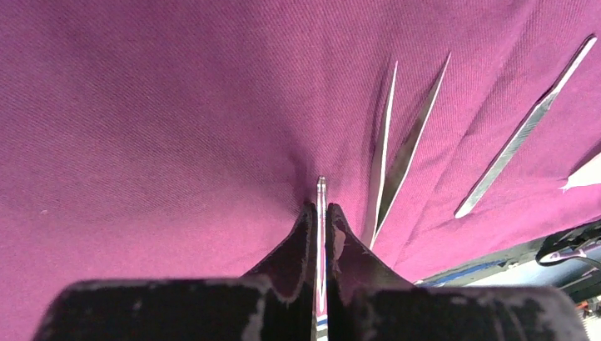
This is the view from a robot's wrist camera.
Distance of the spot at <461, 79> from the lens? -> The spot at <461, 79> lies at roughly 114 mm from the camera.
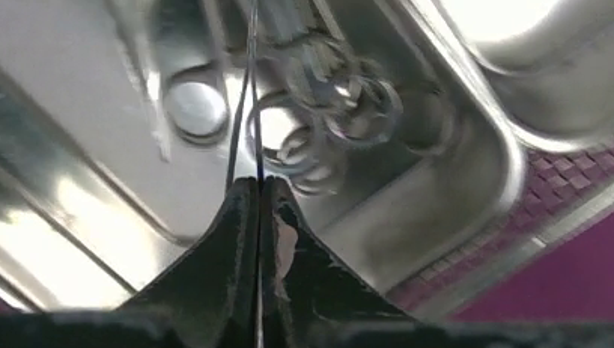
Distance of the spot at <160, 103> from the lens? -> The spot at <160, 103> lies at roughly 225 mm from the camera.
